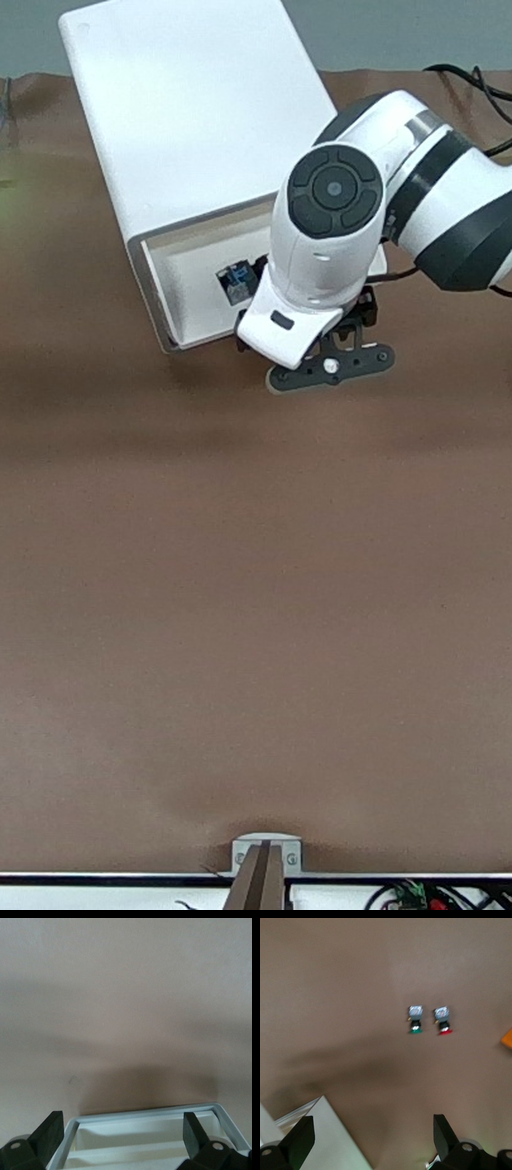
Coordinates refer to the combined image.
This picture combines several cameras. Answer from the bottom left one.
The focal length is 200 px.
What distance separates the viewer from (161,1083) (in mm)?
363

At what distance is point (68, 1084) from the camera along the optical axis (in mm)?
374

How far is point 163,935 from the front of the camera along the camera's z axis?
0.287 metres

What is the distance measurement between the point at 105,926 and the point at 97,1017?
5.21 inches

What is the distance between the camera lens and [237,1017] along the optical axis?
31.7 cm

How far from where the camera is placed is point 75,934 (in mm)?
294

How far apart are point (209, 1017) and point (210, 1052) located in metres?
0.060

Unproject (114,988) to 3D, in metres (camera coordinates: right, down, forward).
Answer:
(-0.017, -0.085, 0.314)

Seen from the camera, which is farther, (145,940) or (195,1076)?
(195,1076)

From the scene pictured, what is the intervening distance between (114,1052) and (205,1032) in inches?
6.09

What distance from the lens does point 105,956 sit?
0.987ft

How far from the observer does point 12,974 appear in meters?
0.317

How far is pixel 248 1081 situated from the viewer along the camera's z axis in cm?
35.2

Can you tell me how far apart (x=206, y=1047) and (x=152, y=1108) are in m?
0.149

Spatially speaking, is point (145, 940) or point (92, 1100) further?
point (92, 1100)

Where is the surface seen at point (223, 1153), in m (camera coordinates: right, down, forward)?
(0.048, 0.054, 0.096)

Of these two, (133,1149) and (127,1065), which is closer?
(133,1149)
